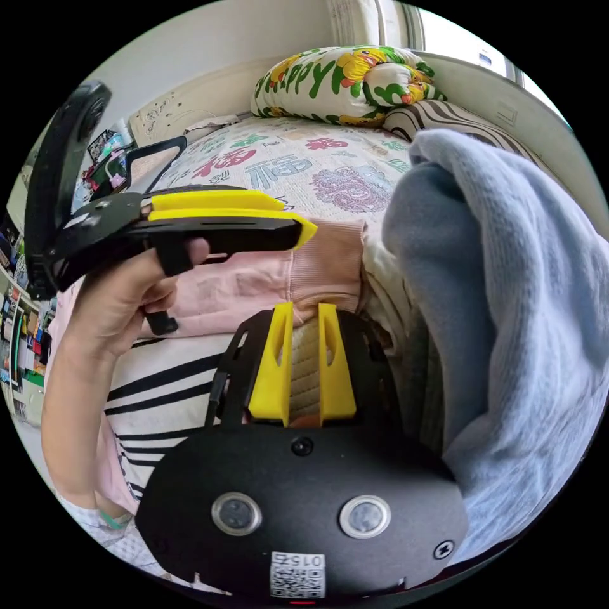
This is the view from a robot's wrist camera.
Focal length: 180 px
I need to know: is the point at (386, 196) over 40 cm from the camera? no
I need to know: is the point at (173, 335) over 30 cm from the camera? no
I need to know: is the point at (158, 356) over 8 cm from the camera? yes
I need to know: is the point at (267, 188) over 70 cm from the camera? no
